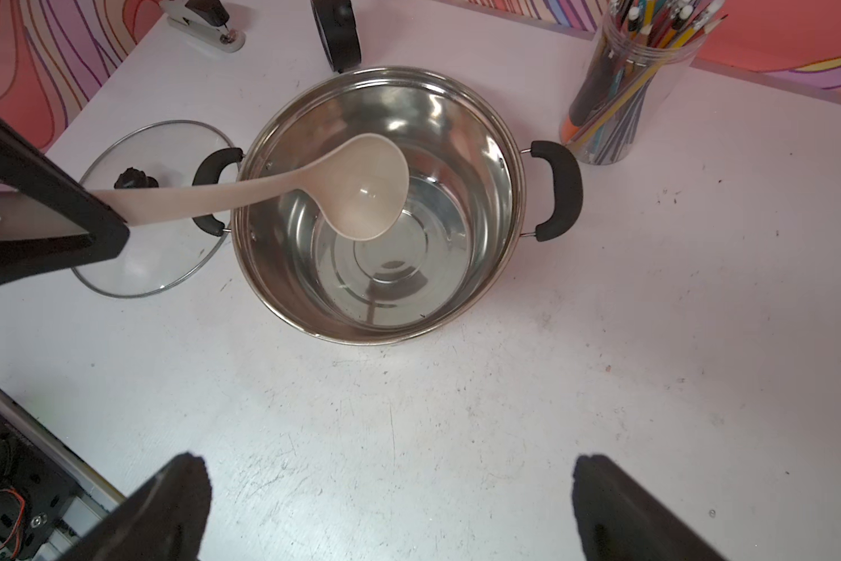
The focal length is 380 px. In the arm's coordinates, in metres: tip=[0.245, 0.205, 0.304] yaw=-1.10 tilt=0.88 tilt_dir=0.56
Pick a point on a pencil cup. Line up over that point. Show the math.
Pencil cup: pixel (626, 79)
Spot straight below the gripper: (431, 448)
Offset right in the image ≈ 0.191 m
Offset up in the image ≈ 0.293 m
Image right, in the arm's axes = (cos(yaw), sin(yaw)) = (cos(-1.10), sin(-1.10)) = (0.454, -0.891)
Image up, in the arm's axes = (-sin(yaw), cos(yaw)) = (0.891, 0.454)
Move = offset right * image right + offset up * image up = 0.191 * (0.454, -0.891) + 0.293 * (0.891, 0.454) = (0.348, -0.037) m
Target = tip + move = (0.245, 0.205) + (0.348, -0.037) = (0.593, 0.168) m
Length of the move = sqrt(0.348^2 + (-0.037)^2) = 0.350 m
Lined up before moving (within 0.02 m)? 0.350 >= 0.02, so no
